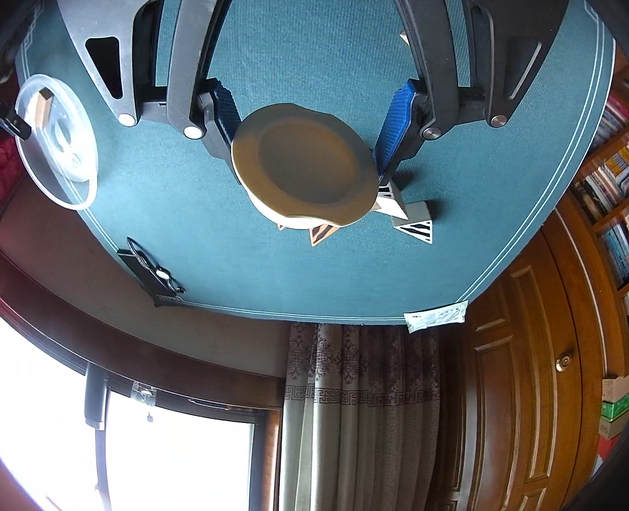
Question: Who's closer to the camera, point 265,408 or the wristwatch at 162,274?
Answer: The wristwatch at 162,274 is closer.

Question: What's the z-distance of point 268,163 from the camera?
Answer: Point 268,163 sits about 8.5 cm away.

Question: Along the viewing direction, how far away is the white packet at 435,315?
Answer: That's 46.8 cm.

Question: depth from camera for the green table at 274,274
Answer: Approximately 38.2 cm.

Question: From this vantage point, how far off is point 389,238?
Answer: It's 29.7 cm away.

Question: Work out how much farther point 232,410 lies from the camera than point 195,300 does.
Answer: Point 232,410 is 9.7 cm farther back.

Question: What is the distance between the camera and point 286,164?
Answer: 8.8 cm from the camera.

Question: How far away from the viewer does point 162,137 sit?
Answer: Close to 19.4 cm.

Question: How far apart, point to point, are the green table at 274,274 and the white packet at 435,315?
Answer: 35.9 cm or so.

